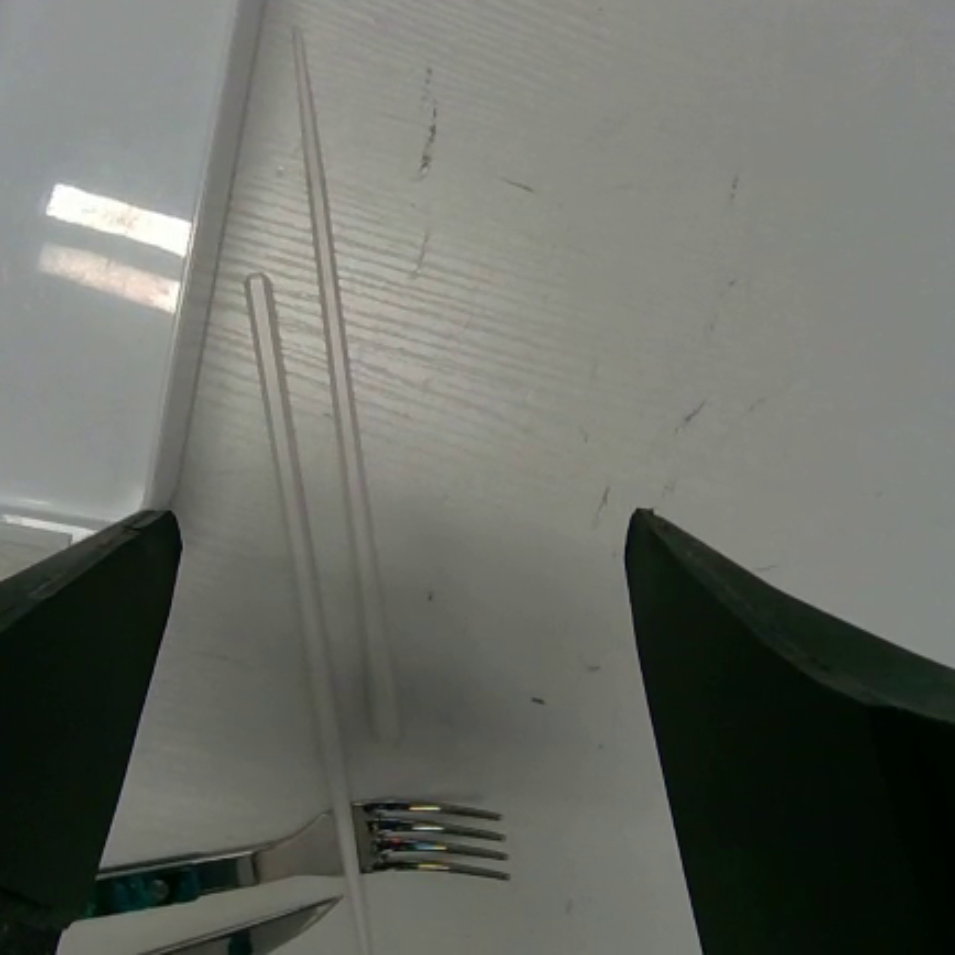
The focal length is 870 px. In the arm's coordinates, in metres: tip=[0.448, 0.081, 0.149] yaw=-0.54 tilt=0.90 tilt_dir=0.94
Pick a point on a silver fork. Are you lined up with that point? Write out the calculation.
Silver fork: pixel (403, 835)
Where the gripper would land if lowered straight down: (369, 494)
Offset right in the picture: about 0.012 m
Offset up in the picture: about -0.114 m
Picture right, in the arm's axes = (cos(yaw), sin(yaw)) = (cos(-0.54), sin(-0.54)) = (0.858, -0.514)
Picture up, in the arm's axes = (-sin(yaw), cos(yaw)) = (0.514, 0.858)
Move = offset right * picture right + offset up * picture up = 0.012 * (0.858, -0.514) + (-0.114) * (0.514, 0.858) = (-0.048, -0.104) m
Target = tip + move = (0.448, 0.081) + (-0.048, -0.104) = (0.400, -0.023) m
Distance to move = sqrt((-0.048)^2 + (-0.104)^2) = 0.115 m
Lined up (within 0.02 m)? 0.115 >= 0.02, so no
